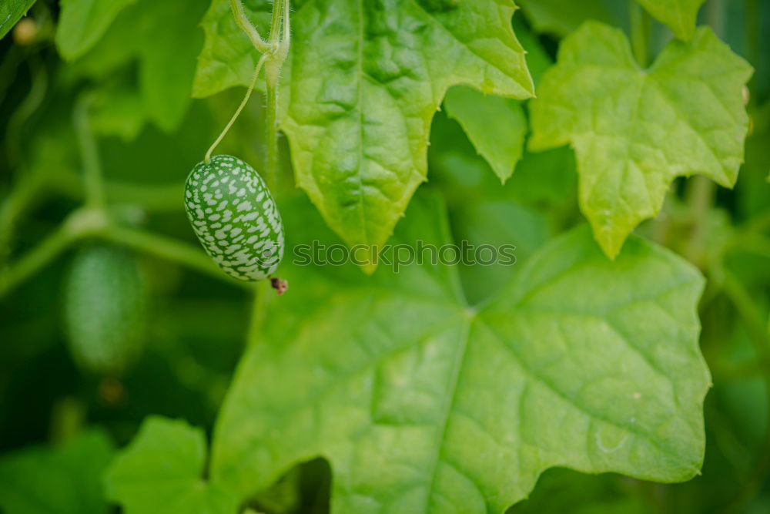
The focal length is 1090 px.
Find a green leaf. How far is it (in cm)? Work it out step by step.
Location: (641, 121)
Endpoints: (532, 149), (747, 79)
Size in the image = √((747 - 532)² + (149 - 79)²) = 226 px
Actual size ≈ 4.1 cm
Depth = focal length · actual size / size in the image = 1090 · 4.1 / 226 = 19.8 cm
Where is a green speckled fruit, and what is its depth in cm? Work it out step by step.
Location: (104, 308)
Endpoints: (102, 245), (105, 371)
Size in the image = √((105 - 102)² + (371 - 245)²) = 126 px
Actual size ≈ 3.0 cm
Depth = focal length · actual size / size in the image = 1090 · 3.0 / 126 = 26.0 cm
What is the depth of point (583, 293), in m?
0.210
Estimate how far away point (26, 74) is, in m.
0.261
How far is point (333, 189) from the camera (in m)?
0.184
